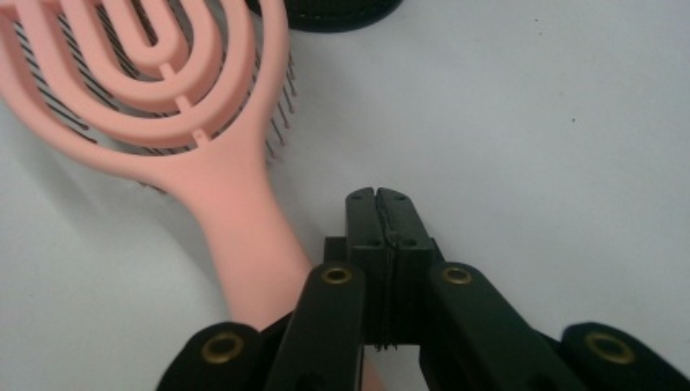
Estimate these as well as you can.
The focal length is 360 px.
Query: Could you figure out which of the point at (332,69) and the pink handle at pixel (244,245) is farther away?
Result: The point at (332,69).
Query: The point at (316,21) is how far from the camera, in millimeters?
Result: Approximately 138 millimeters.
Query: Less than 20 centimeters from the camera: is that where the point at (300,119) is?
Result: Yep.
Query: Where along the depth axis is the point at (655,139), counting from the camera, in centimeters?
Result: Approximately 13.5 centimeters.
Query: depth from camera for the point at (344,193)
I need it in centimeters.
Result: Approximately 11.6 centimeters.
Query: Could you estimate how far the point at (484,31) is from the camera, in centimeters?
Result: Approximately 14.9 centimeters.
